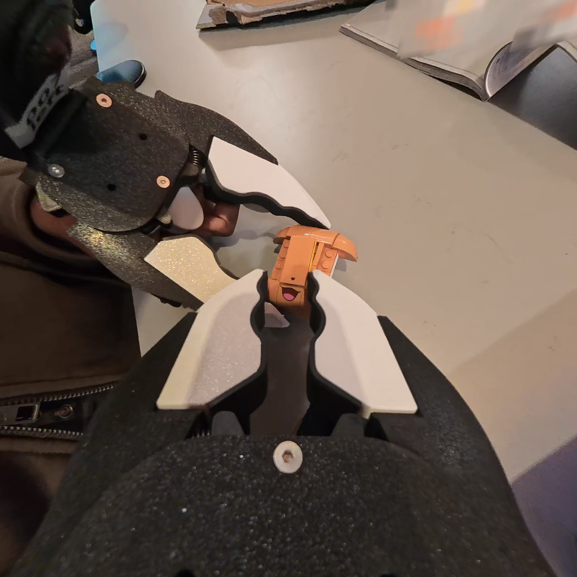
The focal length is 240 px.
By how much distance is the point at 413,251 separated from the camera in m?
0.192

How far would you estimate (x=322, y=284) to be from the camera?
113 mm

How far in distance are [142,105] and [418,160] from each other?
21.5 centimetres

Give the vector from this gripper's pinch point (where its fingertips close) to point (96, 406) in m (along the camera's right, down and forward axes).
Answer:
(-0.138, 0.094, 0.030)

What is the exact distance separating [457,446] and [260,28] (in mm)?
467

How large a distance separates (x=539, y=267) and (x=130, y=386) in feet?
0.824

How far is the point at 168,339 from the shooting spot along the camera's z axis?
0.082m

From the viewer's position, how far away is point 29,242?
0.540ft

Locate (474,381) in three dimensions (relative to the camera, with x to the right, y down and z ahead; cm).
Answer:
(12.2, 6.1, 15.8)

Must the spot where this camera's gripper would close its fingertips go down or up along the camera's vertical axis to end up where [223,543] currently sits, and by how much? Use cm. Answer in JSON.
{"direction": "down", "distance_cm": 5.0}

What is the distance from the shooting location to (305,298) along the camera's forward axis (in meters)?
0.149

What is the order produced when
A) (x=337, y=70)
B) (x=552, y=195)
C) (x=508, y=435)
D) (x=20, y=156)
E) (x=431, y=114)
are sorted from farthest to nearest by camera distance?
(x=337, y=70)
(x=431, y=114)
(x=552, y=195)
(x=508, y=435)
(x=20, y=156)

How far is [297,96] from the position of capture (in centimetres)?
26.8

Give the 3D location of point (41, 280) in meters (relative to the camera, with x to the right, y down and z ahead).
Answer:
(-0.184, -0.006, 0.180)

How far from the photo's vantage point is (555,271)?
17.1cm

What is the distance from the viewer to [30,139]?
100mm

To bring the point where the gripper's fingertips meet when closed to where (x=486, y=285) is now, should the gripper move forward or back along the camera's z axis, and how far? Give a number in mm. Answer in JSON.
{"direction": "forward", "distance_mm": 31}

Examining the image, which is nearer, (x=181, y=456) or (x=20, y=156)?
(x=181, y=456)

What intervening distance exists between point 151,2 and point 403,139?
0.481m

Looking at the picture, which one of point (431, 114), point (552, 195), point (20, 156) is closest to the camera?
point (20, 156)

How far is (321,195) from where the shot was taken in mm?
222

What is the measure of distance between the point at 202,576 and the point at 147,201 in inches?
5.28

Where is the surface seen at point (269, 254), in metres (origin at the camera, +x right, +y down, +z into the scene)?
(-0.016, -0.029, 0.211)

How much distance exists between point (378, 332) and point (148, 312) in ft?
0.651

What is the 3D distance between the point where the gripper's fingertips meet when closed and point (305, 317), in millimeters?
32

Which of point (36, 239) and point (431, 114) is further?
point (431, 114)

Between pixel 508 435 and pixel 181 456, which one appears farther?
pixel 508 435
